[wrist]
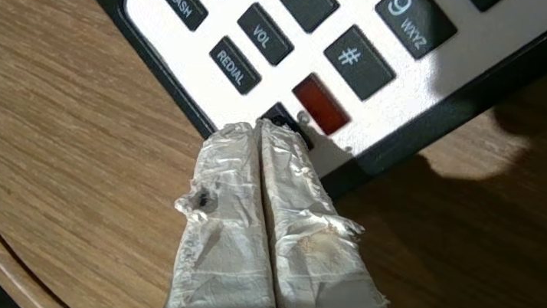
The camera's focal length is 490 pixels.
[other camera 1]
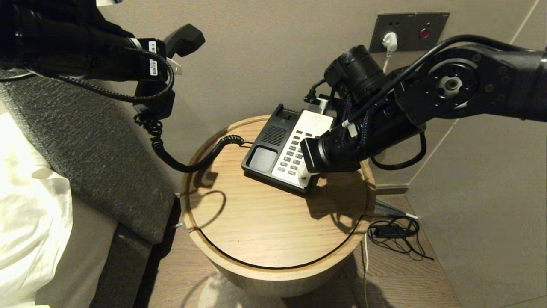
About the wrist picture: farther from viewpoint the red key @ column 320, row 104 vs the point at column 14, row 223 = the point at column 14, row 223
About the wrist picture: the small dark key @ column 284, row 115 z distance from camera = 13.0 cm
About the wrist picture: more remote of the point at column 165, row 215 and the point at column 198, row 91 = the point at column 165, row 215
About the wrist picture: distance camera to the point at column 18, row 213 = 22.6 cm
